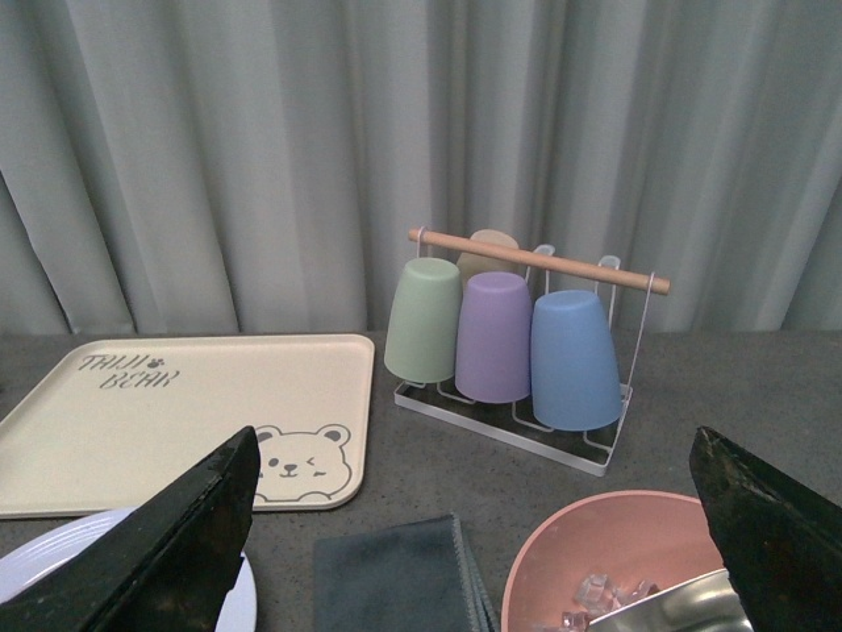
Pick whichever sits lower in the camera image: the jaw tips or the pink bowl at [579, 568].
The pink bowl at [579, 568] is lower in the camera image.

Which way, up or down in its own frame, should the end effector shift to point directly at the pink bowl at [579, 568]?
You'd move down.

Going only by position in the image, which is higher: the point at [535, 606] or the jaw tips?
The jaw tips are higher in the image.

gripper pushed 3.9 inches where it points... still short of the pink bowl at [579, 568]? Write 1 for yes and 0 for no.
1

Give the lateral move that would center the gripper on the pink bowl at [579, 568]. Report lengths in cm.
9.6 centimeters right, more or less.

